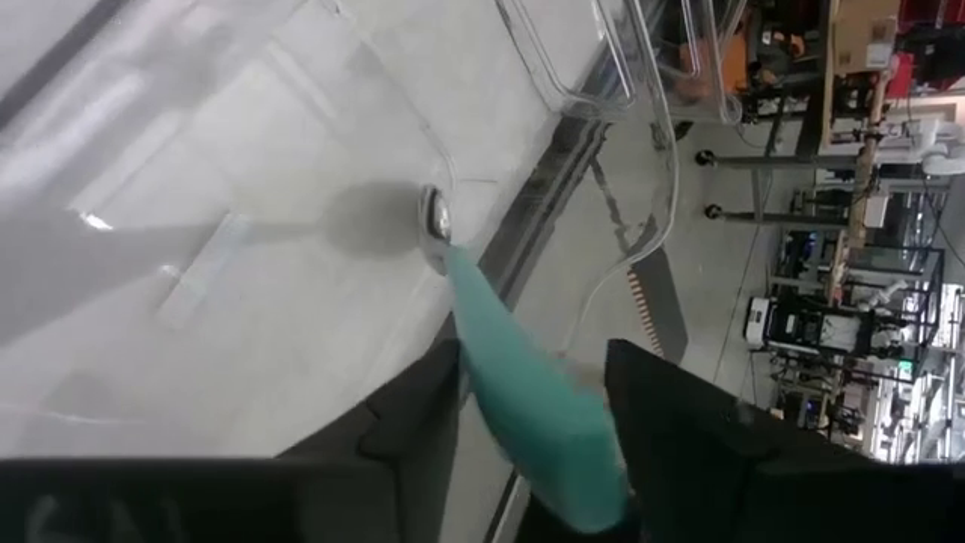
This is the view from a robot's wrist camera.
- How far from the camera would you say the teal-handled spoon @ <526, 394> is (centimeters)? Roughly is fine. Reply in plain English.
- The teal-handled spoon @ <526, 394> sits about 10 cm away.
